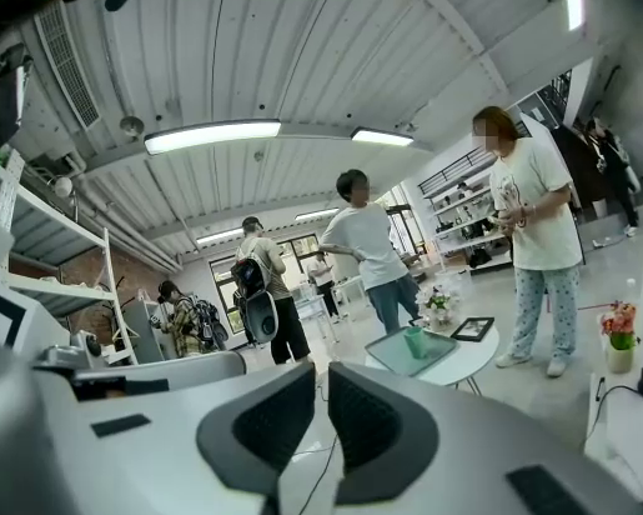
If I'm looking through this camera, how far away is pixel (224, 153), in metres? A rough figure will do. Answer in JSON.
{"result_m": 2.1}

Taking 0.8 meters as the threshold, is the tray @ (395, 355) beyond it from the camera? Answer in JSON.
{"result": false}

Nearer to camera: pixel (196, 180), or the cup @ (416, 341)? Answer in JSON.
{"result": "cup @ (416, 341)"}

